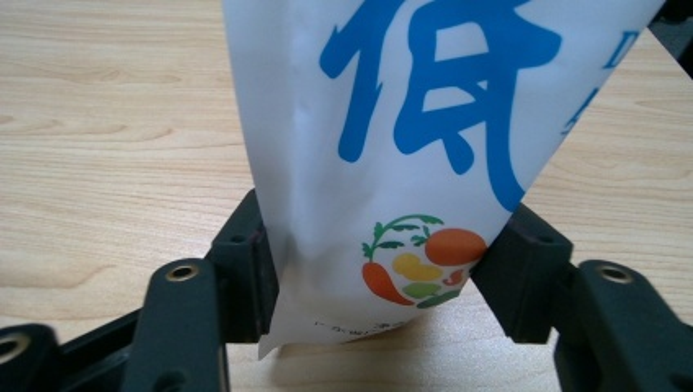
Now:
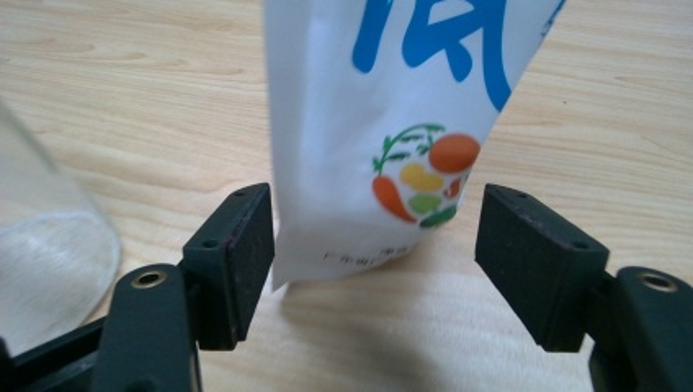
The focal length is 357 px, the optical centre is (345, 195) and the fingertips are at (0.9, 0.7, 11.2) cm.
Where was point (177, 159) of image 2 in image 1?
[38, 248]
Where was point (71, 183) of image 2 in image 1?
out of view
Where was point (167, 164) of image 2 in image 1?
[25, 256]
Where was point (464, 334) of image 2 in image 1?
out of view
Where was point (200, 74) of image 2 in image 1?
[76, 136]
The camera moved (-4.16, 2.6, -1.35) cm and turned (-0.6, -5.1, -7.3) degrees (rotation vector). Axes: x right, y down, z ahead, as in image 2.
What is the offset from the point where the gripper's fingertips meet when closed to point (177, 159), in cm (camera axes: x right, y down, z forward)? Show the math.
Same point in image 1: (38, 248)
Lens distortion: small
With the camera's turn undone = (38, 248) rotated by (0.6, 5.1, 7.3) degrees = (86, 206)
Parallax in x = 86 - 177 = -91 px
Pixels from centre = 86 - 345 = -259 px
Depth = (focal length * move right - pixels from centre * move ahead) / parallax = (357 * (-4.16) - (-259) * (-1.35)) / (-91) = (-1485.12 - 349.65) / (-91) = -1834.77 / (-91) = 20.2 cm
Right of the camera = (x - centre x) * depth / focal length = (177 - 345) * 20.2 / 357 = -9.5 cm
Down from the camera = (y - centre y) * depth / focal length = (159 - 195) * 20.2 / 357 = -2.0 cm
From the fingertips = (right, down, depth) - fingertips = (-9.5, -2.0, 20.2) - (0.9, 0.7, 11.2) = (-10.4, -2.7, 9.0) cm
Would the fingertips close on that exact spot? no
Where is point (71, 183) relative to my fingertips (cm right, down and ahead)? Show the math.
Same point in image 1: out of view, so can't triangulate
Depth by eye ~ 18.7 cm
Right of the camera ~ -14.6 cm
Down from the camera ~ -0.6 cm
From the fingertips = (right, down, depth) - fingertips = (-14.6, -0.6, 18.7) - (0.9, 0.7, 11.2) = (-15.5, -1.3, 7.5) cm
Would the fingertips close on that exact spot? no
